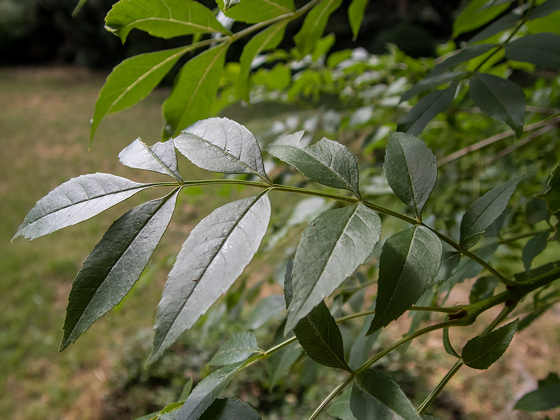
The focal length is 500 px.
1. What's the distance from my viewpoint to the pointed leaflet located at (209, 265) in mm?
About 180 mm.
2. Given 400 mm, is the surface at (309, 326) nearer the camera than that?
Yes.
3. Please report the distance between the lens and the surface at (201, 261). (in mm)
About 181 mm.
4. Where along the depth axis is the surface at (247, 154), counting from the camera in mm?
About 213 mm.
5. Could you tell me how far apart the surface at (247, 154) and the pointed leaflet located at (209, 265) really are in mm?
About 57 mm.
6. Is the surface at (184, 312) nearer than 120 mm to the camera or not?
No.
